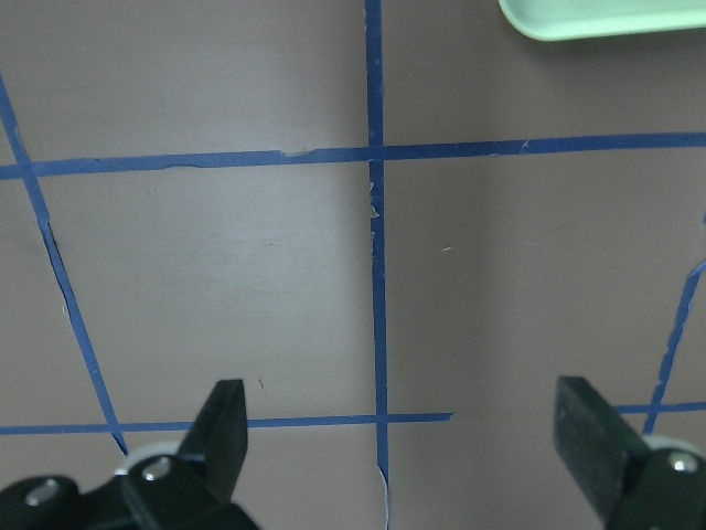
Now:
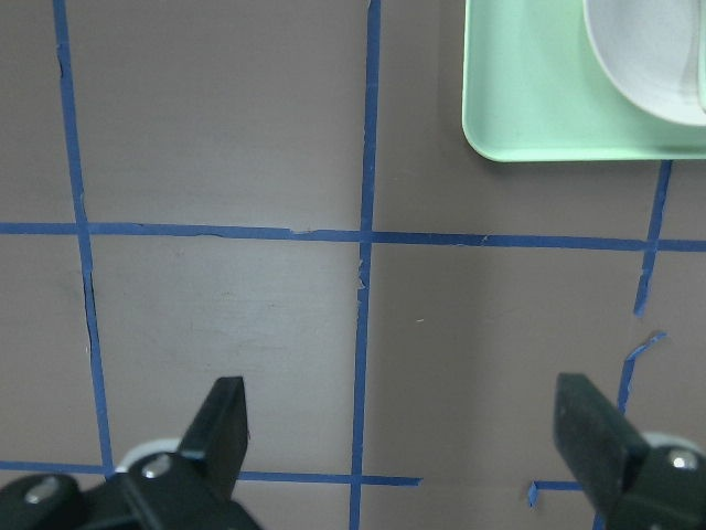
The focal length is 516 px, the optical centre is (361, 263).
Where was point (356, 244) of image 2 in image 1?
[365, 164]
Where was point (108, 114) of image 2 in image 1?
[26, 17]
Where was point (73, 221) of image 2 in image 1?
[13, 162]
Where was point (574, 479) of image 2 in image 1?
[620, 404]
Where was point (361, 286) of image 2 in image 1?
[374, 214]
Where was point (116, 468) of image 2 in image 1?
[122, 426]
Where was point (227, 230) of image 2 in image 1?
[204, 158]
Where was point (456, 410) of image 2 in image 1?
[490, 343]
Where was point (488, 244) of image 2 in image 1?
[528, 151]
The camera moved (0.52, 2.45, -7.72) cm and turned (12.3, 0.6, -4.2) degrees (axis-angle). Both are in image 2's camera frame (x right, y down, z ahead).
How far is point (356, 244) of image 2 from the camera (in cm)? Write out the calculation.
Match in image 1: (365, 164)
Lens distortion: small
Corrected for the turn = (365, 164) rotated by (-12.3, -0.6, 4.2) degrees = (363, 276)
Shift in y = 276 − 244 = 32 px
Pixels from centre = 276 − 263 = 13 px
Depth = (focal length × move down − pixels from centre × move ahead) ÷ shift = (516 × 2.45 − 13 × (-7.72)) ÷ 32 = (1264.2 − (-100.36)) ÷ 32 = 1364.56 ÷ 32 = 42.6 cm
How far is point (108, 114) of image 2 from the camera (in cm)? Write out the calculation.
Match in image 1: (26, 17)
Lens distortion: small
Corrected for the turn = (26, 17) rotated by (-12.3, -0.6, 4.2) degrees = (58, 119)
Shift in x = 58 − 108 = -50 px
Pixels from centre = 58 − 361 = -303 px
Depth = (focal length × move right − pixels from centre × move ahead) ÷ shift = (516 × 0.52 − (-303) × (-7.72)) ÷ (-50) = (268.32 − 2339.16) ÷ (-50) = -2070.84 ÷ (-50) = 41.4 cm
